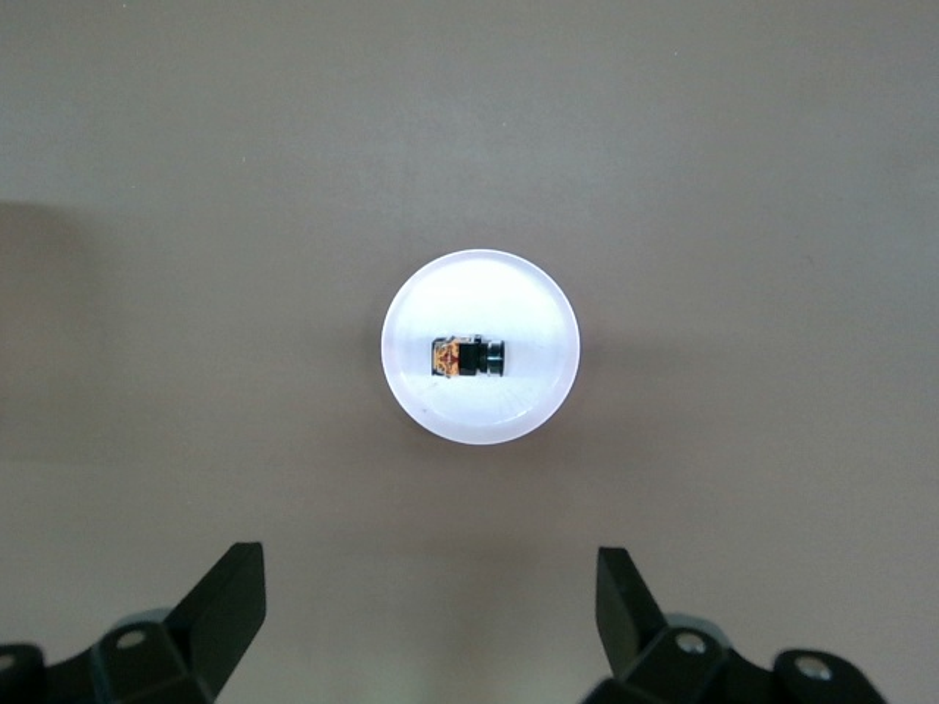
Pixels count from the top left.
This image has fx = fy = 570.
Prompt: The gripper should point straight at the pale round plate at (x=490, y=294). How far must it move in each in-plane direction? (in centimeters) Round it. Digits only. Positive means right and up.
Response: (3, 7)

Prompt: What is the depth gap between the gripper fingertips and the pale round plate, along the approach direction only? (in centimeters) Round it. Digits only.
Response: 38

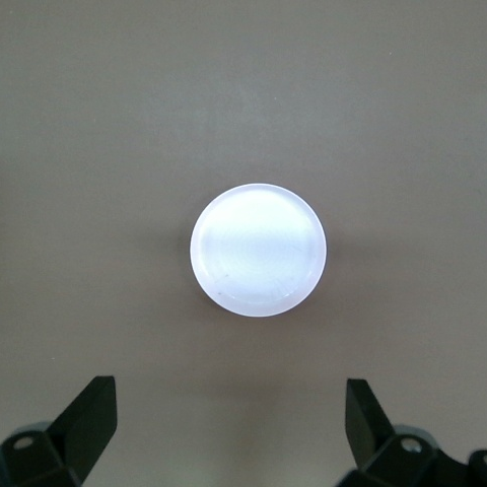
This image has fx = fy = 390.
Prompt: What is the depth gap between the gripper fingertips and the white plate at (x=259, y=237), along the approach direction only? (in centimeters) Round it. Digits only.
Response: 39

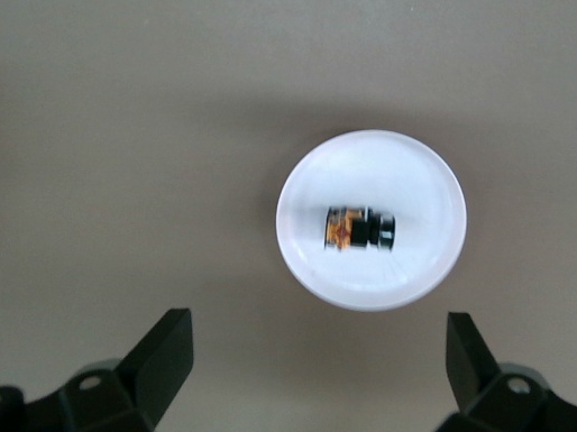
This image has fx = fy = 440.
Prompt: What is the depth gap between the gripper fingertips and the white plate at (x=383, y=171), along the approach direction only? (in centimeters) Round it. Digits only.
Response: 27

